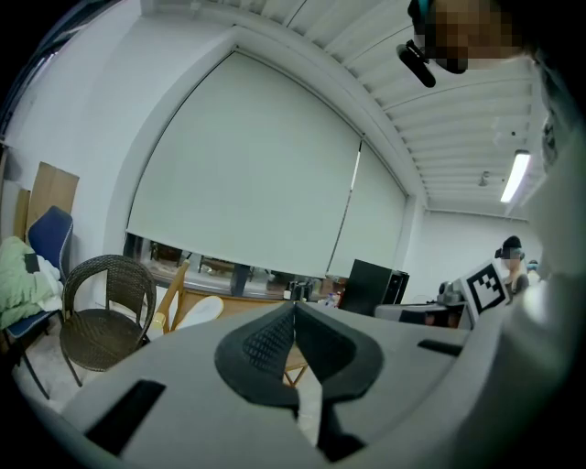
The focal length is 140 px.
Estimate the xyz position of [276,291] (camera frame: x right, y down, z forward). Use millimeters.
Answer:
(-184, 641, 1466)

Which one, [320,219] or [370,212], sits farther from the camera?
[370,212]

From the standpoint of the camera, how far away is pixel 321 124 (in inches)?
47.87

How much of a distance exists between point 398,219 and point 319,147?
7.284 ft

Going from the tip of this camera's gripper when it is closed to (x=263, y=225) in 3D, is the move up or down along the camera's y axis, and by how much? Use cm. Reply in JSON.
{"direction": "up", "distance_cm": 11.8}

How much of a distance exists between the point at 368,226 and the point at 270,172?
1.47 metres

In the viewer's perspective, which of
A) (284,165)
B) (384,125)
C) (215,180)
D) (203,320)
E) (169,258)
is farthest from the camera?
(384,125)

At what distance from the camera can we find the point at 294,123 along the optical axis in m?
1.07

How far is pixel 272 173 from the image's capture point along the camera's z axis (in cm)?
104.1

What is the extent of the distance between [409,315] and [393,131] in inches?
93.35

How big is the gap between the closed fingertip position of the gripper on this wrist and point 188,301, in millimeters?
627

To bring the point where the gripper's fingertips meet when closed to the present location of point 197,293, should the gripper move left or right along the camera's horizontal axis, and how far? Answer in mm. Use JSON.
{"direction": "left", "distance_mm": 464}

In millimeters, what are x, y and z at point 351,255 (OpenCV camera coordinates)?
(709, 258, 1620)

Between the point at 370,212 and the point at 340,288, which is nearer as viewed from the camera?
the point at 370,212

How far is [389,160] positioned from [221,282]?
2884 millimetres

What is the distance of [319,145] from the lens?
4.018ft

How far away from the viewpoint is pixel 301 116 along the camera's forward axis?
1097mm

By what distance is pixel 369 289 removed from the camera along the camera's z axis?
1.02 m

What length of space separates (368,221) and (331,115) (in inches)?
55.21

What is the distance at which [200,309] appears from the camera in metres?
0.46

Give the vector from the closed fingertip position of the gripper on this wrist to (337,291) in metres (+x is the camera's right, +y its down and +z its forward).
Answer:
(0.662, 0.827, 1.861)

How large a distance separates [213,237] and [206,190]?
32.6cm

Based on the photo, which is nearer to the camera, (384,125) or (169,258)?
(169,258)

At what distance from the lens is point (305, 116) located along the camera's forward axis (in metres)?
1.12

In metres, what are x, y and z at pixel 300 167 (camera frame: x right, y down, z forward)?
(0.064, -0.596, 1.156)

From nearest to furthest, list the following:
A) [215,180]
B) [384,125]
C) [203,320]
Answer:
1. [203,320]
2. [215,180]
3. [384,125]

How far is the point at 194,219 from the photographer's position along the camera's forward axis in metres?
0.81
